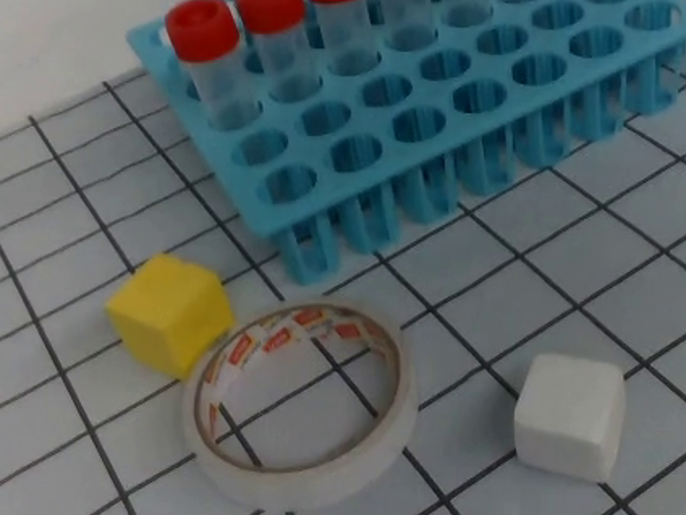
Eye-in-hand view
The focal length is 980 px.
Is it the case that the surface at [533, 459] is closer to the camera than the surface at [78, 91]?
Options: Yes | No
Yes
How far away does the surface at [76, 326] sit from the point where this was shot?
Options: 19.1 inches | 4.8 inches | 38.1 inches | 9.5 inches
19.1 inches
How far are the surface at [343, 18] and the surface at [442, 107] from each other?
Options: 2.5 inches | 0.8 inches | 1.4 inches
2.5 inches
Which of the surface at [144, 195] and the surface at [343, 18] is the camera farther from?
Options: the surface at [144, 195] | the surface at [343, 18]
the surface at [144, 195]
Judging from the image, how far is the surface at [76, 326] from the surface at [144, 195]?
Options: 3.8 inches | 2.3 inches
3.8 inches
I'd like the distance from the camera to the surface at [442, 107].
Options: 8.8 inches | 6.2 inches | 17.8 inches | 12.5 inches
17.8 inches
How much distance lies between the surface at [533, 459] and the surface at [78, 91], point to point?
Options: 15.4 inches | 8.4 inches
15.4 inches
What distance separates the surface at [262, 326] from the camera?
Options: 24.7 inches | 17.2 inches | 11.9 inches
17.2 inches
